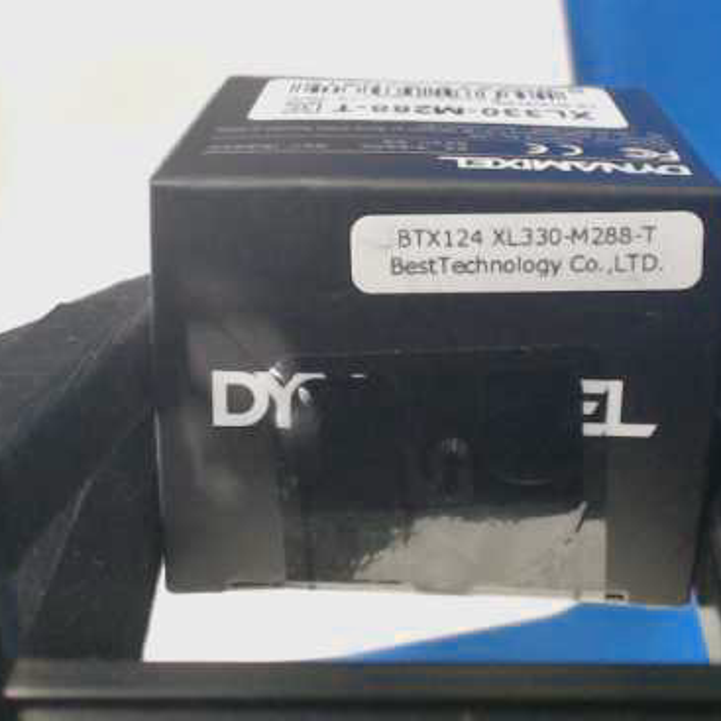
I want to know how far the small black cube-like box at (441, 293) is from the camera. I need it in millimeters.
The camera is 123 mm from the small black cube-like box at (441, 293).

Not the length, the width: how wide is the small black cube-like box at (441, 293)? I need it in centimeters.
It's about 5.5 cm across.

